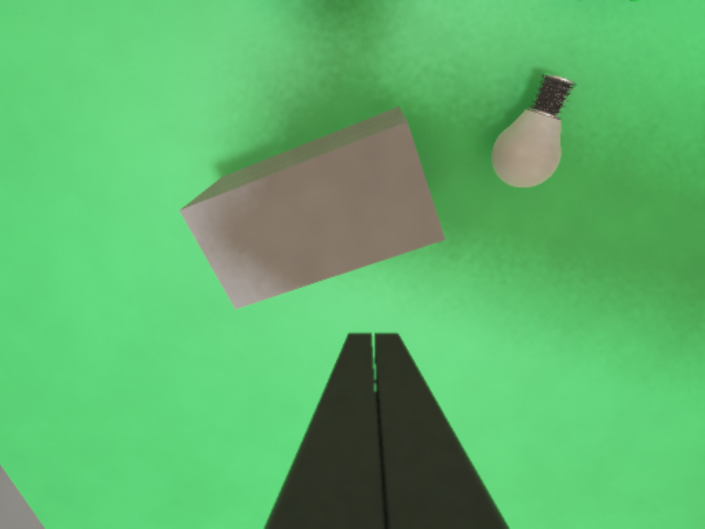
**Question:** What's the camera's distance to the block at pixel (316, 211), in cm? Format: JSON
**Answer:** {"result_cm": 13.5}

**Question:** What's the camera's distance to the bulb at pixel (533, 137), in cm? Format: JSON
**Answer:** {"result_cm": 14.5}

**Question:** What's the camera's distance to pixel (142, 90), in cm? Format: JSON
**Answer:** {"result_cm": 16.3}

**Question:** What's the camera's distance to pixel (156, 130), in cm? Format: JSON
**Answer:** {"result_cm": 16.9}

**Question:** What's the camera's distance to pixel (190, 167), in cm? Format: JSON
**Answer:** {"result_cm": 17.4}

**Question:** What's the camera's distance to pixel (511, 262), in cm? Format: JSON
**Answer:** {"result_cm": 18.5}

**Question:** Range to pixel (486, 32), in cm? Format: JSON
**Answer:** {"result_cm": 15.0}

